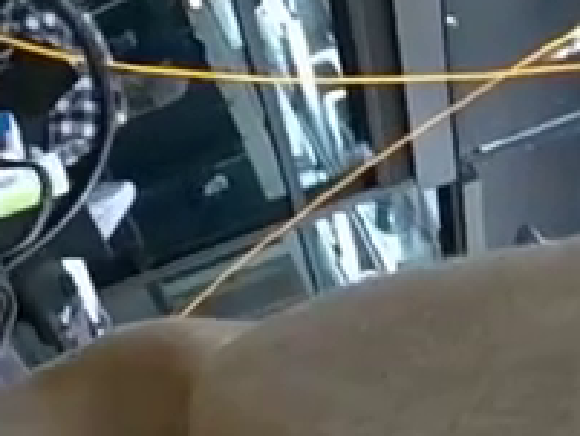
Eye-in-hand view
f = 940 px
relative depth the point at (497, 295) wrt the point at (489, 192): -4.07 m
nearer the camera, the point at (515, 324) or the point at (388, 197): the point at (515, 324)
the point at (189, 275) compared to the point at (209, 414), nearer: the point at (209, 414)
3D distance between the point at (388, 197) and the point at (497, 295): 4.02 m
